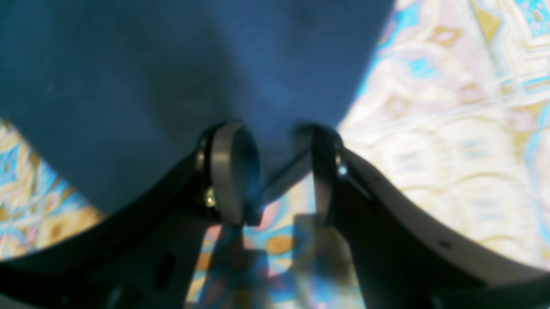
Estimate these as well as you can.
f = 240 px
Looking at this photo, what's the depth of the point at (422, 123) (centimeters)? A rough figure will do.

12cm

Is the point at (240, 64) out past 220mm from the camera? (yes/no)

no

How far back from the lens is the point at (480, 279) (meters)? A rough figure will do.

0.04m

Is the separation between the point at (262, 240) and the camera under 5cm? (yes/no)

no

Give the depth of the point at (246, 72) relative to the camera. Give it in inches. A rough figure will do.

5in

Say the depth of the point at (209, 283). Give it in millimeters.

124mm

